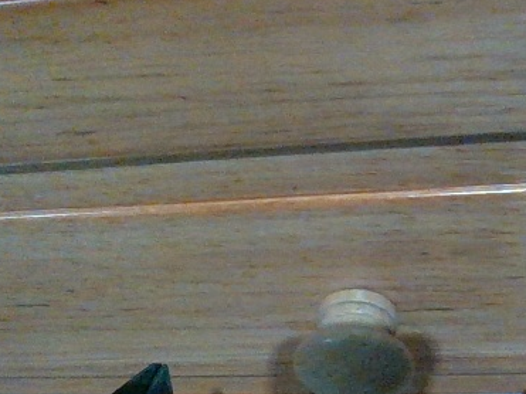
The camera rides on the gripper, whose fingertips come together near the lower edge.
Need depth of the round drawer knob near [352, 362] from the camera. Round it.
Around 4 inches.

